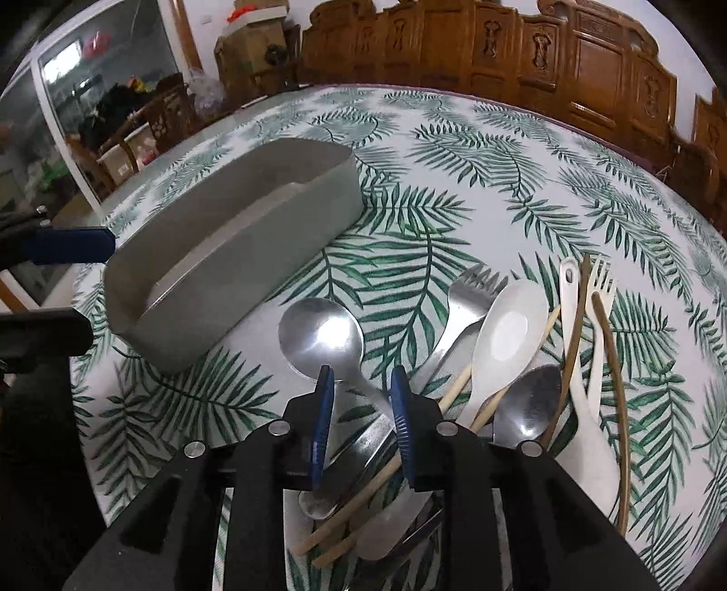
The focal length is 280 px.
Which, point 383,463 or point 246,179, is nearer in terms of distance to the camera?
point 383,463

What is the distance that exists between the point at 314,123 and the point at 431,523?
21.18 inches

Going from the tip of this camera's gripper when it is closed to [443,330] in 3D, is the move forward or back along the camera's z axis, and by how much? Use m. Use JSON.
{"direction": "forward", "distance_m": 0.021}

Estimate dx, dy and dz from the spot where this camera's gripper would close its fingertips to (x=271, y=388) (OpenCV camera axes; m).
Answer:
(-0.051, 0.008, 0.014)

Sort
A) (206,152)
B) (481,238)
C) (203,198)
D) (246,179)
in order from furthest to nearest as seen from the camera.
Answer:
(206,152), (246,179), (203,198), (481,238)

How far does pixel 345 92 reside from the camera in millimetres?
573

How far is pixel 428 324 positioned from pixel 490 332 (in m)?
0.035

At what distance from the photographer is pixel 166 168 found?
1.547ft

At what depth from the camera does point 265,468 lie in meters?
0.060

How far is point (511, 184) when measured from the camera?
0.231 meters

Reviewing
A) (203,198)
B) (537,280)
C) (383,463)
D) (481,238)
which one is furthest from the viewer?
(203,198)

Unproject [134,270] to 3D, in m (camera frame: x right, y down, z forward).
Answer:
(-0.201, -0.032, 0.186)

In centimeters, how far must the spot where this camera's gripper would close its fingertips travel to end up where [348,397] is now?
1.3

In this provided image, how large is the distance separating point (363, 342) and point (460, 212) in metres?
0.137

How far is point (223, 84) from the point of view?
1243 millimetres

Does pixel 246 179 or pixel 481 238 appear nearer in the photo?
pixel 481 238

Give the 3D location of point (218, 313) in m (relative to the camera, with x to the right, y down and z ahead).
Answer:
(-0.088, 0.004, 0.155)

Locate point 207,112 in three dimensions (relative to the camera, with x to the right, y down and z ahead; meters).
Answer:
(-1.014, -1.272, 1.294)

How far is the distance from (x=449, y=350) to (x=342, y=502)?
9.4cm

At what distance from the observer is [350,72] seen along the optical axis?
1204mm

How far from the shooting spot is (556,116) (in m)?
0.693

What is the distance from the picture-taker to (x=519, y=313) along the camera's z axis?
0.133 m

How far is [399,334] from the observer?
0.153 meters

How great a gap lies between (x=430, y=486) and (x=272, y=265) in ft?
0.498

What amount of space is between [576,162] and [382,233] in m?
0.326

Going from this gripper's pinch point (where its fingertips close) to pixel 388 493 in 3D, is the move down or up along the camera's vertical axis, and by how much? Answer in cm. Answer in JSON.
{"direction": "down", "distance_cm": 4.7}

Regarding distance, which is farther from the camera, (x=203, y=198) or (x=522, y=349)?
(x=203, y=198)
